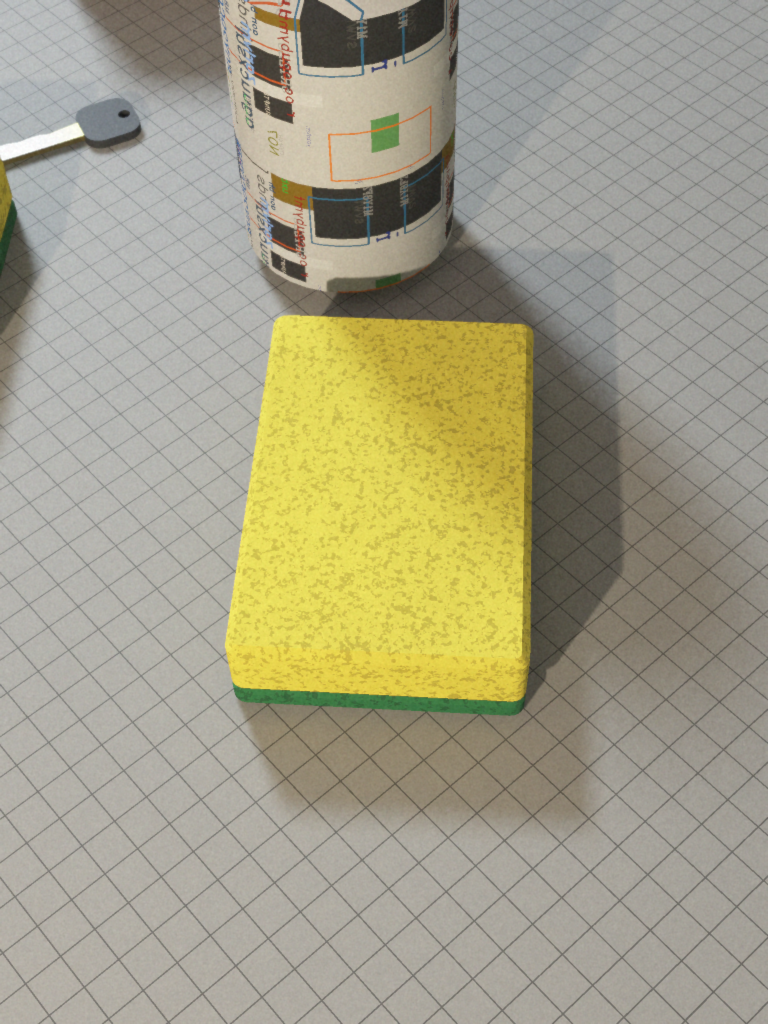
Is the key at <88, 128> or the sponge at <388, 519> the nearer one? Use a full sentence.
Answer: Measured from the camera, the closer of the key at <88, 128> and the sponge at <388, 519> is the sponge.
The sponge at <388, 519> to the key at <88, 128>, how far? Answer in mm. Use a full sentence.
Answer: The sponge at <388, 519> and the key at <88, 128> sit about 200 mm from each other.
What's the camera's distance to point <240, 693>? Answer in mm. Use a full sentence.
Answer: From where the picture was taken, point <240, 693> is about 351 mm away.
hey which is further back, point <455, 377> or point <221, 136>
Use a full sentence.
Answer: Comparing how far point <455, 377> and point <221, 136> are from the camera, the farther is point <221, 136>.
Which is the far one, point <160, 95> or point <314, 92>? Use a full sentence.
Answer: Comparing how far point <160, 95> and point <314, 92> are from the camera, the farther is point <160, 95>.
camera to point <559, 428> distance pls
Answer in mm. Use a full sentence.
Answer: Point <559, 428> lies at roughly 404 mm from the camera.
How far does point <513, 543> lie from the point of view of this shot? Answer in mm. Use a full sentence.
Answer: In camera coordinates, point <513, 543> has a depth of 352 mm.
